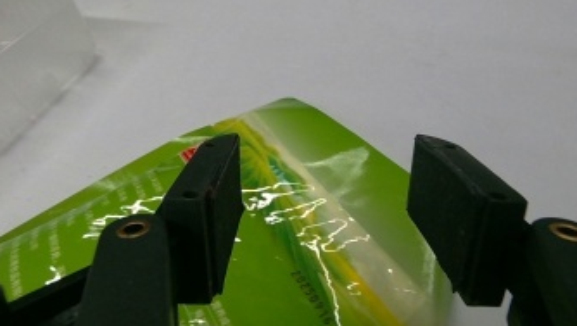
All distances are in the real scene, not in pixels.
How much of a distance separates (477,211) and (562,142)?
0.506 ft

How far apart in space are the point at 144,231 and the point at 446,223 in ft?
0.207

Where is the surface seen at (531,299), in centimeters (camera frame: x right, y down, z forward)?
(4.2, 2.4, 6.5)

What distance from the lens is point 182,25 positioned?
0.326 meters

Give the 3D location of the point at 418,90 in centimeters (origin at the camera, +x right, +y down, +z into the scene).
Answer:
(7.9, -4.4, 22.6)

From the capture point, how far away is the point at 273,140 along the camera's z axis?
196 mm

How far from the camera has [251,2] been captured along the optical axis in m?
0.330

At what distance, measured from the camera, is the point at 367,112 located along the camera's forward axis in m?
0.222

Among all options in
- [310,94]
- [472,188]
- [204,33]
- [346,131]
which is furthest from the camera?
[204,33]

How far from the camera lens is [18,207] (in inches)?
8.82

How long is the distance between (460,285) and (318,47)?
0.725 feet

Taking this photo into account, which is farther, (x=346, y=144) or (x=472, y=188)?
(x=346, y=144)

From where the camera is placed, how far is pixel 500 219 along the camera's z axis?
0.231 ft

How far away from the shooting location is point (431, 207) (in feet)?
0.298

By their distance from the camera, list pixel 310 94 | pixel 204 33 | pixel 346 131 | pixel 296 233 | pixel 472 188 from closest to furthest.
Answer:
1. pixel 472 188
2. pixel 296 233
3. pixel 346 131
4. pixel 310 94
5. pixel 204 33

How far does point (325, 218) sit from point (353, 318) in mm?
42

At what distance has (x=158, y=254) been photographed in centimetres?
6.3

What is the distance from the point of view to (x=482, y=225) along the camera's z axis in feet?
0.234

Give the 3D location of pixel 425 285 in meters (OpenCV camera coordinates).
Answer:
(0.051, 0.045, 0.140)

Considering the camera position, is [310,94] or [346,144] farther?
[310,94]

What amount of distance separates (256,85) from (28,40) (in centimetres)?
16.0

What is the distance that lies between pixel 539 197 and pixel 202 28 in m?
0.271
